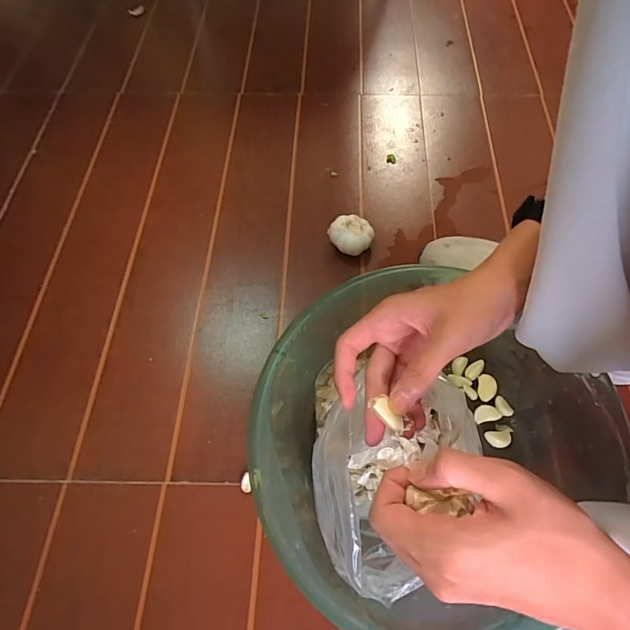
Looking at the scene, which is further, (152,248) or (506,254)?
(152,248)

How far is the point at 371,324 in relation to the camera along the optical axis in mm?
308

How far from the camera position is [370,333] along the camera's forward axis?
1.018ft

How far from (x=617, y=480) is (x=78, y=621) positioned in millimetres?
481

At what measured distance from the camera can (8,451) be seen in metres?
0.468

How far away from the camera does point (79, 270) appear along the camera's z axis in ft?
1.822

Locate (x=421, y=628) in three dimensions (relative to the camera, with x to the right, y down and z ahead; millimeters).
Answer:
(72, 210, 278)

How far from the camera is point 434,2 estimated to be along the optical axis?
0.806 m

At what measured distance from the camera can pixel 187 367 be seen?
49.0 cm

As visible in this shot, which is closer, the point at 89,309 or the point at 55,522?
the point at 55,522

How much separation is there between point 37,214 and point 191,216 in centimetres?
22.0

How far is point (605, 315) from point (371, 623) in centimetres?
25.3

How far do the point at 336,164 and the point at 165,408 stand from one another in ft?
1.341

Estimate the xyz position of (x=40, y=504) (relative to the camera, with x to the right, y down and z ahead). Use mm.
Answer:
(-273, 189, 441)

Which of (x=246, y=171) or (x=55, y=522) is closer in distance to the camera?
(x=55, y=522)

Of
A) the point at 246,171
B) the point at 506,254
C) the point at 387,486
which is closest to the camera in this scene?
the point at 387,486

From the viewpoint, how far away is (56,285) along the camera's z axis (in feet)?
1.782

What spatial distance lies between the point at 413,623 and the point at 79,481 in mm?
350

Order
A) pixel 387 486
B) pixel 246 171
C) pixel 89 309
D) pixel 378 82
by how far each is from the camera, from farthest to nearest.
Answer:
1. pixel 378 82
2. pixel 246 171
3. pixel 89 309
4. pixel 387 486

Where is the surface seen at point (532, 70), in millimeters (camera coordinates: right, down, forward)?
(380, -429, 692)

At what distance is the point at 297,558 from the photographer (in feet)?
0.979

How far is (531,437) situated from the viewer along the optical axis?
41.7 centimetres

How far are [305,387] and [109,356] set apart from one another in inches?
9.88
